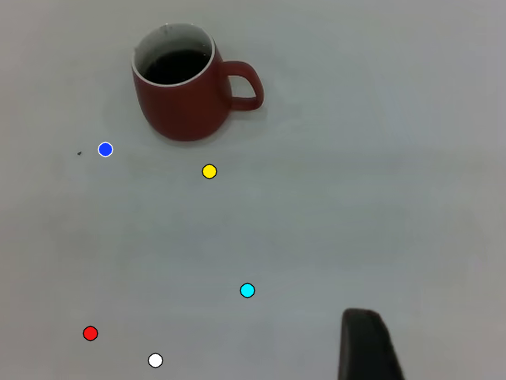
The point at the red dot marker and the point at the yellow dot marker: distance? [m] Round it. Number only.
0.18
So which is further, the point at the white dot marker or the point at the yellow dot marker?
point at the yellow dot marker
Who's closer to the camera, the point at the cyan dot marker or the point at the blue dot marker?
point at the cyan dot marker
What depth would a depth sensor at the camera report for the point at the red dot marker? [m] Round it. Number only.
0.48
